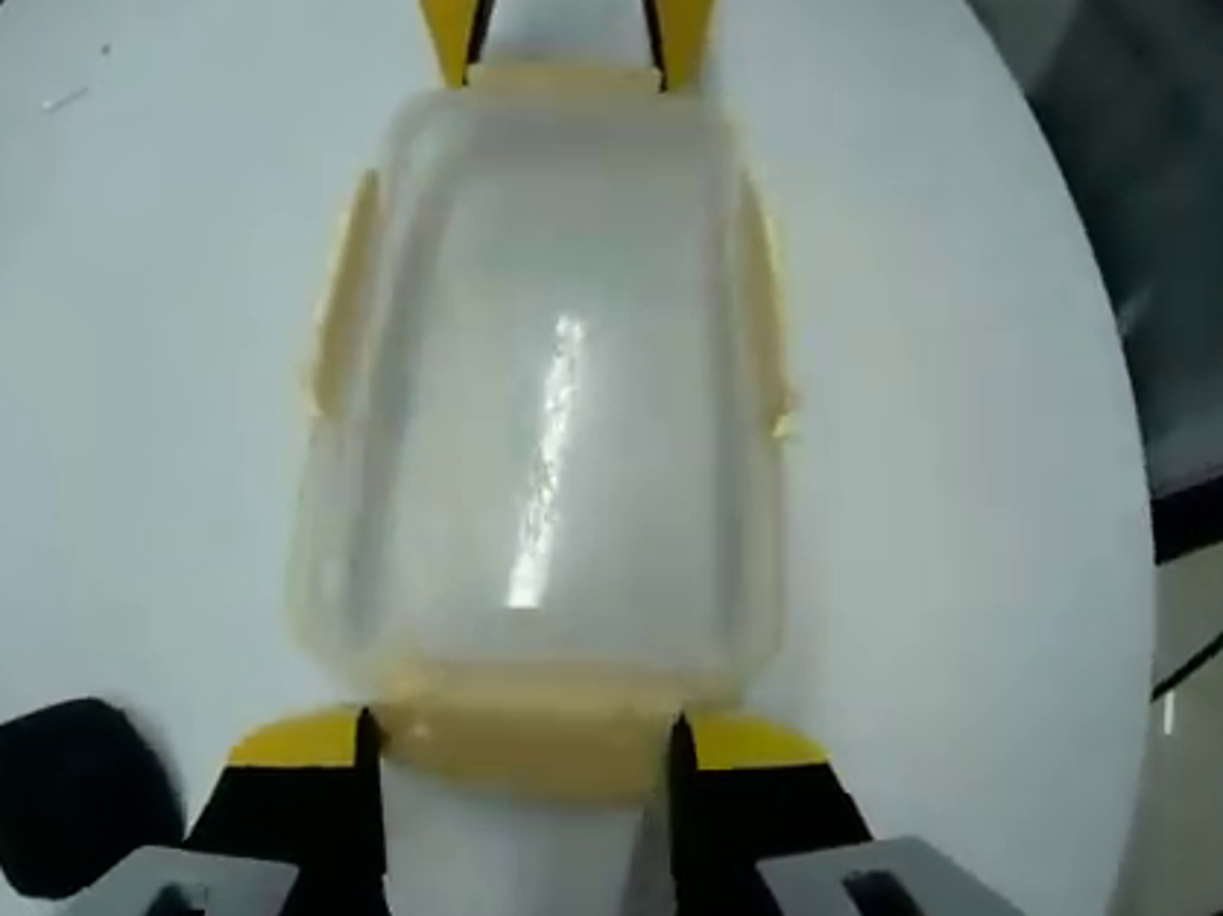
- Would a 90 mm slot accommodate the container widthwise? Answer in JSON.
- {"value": false}
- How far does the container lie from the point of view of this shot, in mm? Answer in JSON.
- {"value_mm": 165}
